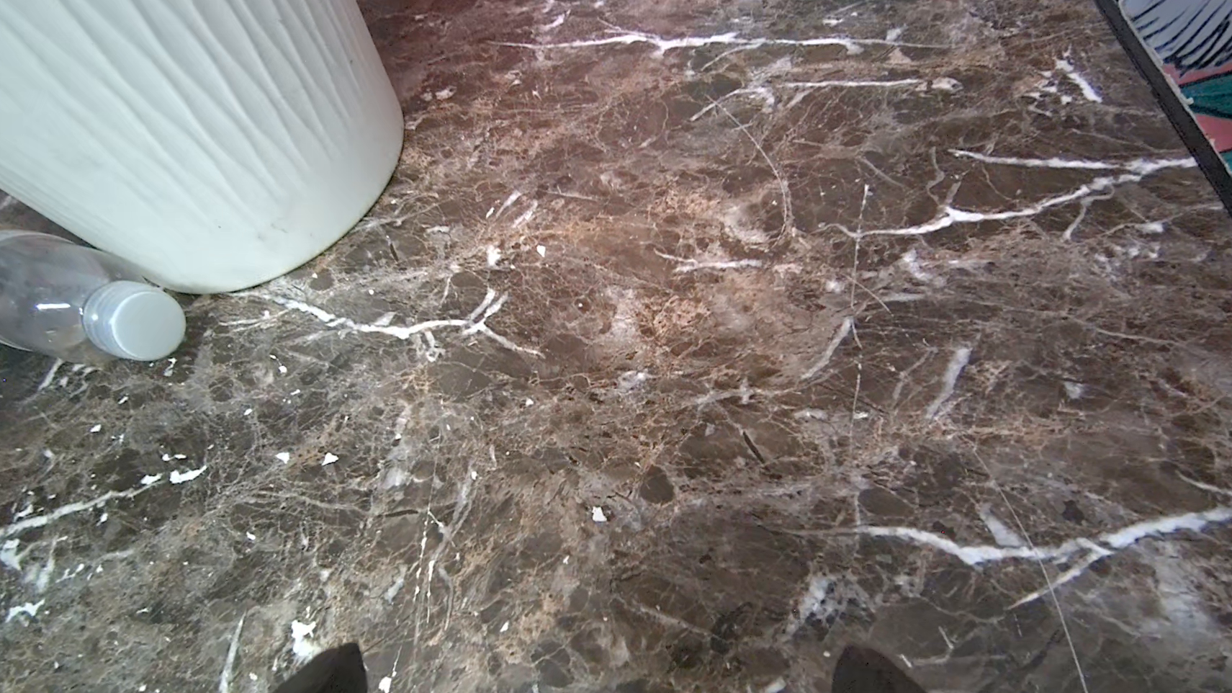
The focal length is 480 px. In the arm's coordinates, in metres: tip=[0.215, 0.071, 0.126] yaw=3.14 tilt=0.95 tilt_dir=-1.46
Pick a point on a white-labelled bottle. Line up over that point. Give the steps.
White-labelled bottle: at (27, 288)
Where the gripper would land: (635, 668)
Gap right in the image: about -0.311 m
Gap up in the image: about 0.172 m
Image right, in the arm's axes = (cos(yaw), sin(yaw)) = (cos(3.14), sin(3.14)) = (-1.000, 0.002)
Image up, in the arm's axes = (-sin(yaw), cos(yaw)) = (-0.002, -1.000)
Move = gap right * image right + gap up * image up = -0.311 * (-1.000, 0.002) + 0.172 * (-0.002, -1.000) = (0.311, -0.173) m
New position = tip + move = (0.215, 0.071) + (0.311, -0.173) = (0.526, -0.102) m
Length of the move = sqrt(0.311^2 + (-0.173)^2) = 0.356 m
Lined up to begin with (within 0.02 m)? 0.356 >= 0.02, so no
